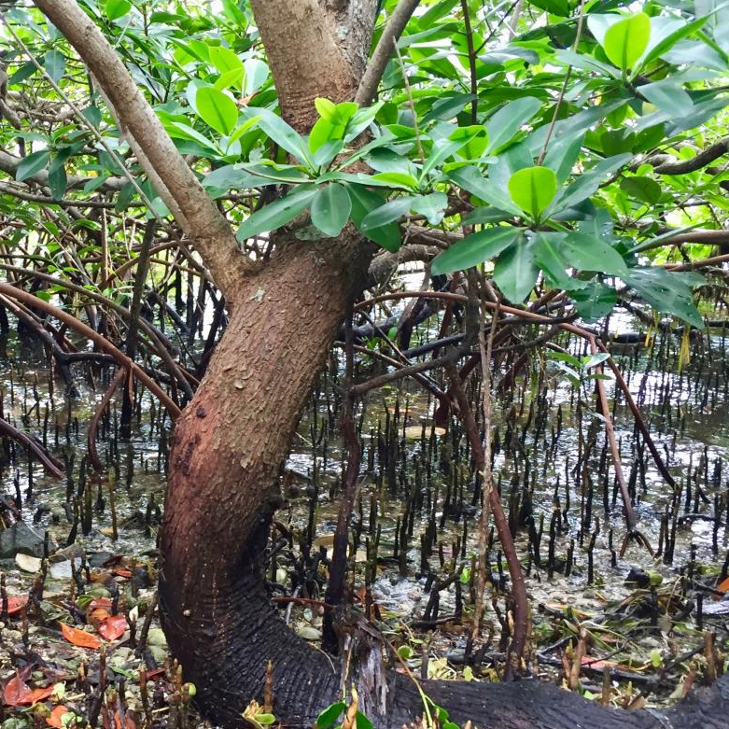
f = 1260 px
Looking at this photo, what's the depth of the green leaf at (475,249)? Tell me briefly.
Answer:
About 122 cm from the camera.
Along whichever side is longest, how long is the green leaf at (475,249)? Tell me briefly.
Answer:
9 cm, roughly.
